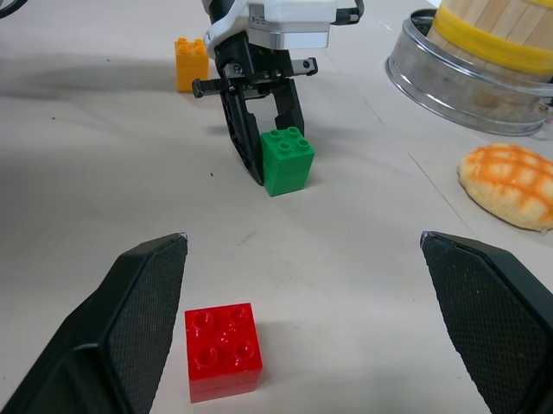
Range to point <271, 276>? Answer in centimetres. About 20.9 centimetres.
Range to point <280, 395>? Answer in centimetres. About 16.4 centimetres.
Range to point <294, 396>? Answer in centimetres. About 16.5 centimetres.
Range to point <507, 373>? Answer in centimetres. About 6.6 centimetres.
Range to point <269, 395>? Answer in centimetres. About 16.3 centimetres.
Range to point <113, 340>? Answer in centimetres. About 5.8 centimetres.
